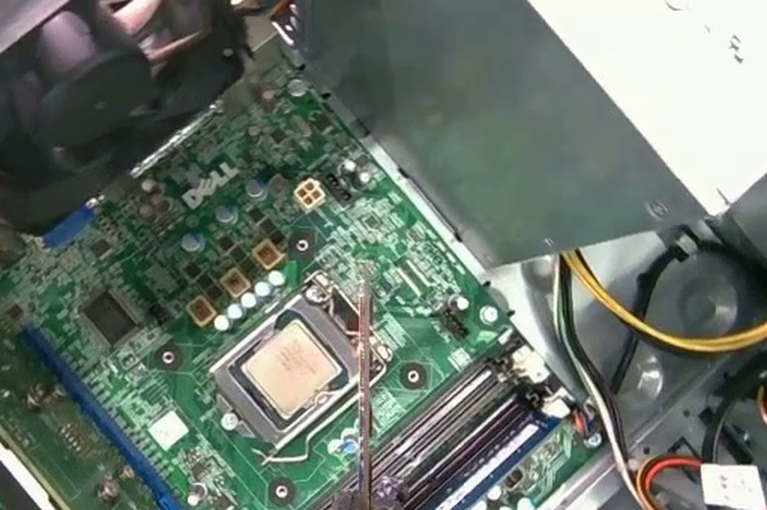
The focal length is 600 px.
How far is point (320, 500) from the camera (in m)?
0.255
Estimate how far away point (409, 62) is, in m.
0.194
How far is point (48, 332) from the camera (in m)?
0.252
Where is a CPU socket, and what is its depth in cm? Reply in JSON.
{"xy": [287, 375], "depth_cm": 25.2}
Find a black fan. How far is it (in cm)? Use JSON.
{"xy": [66, 83], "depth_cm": 14.5}
